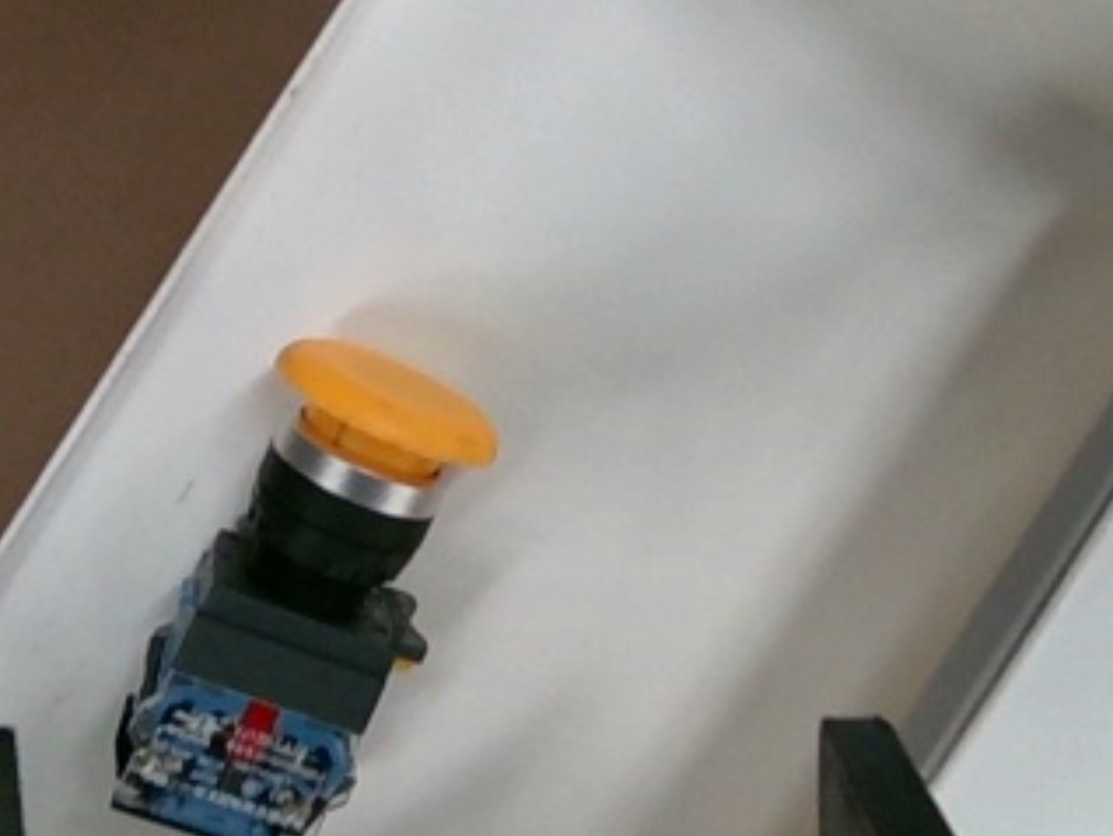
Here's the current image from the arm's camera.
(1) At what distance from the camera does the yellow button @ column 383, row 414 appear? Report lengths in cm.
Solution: 21.1 cm
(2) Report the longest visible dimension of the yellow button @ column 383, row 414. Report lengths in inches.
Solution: 1.4 in
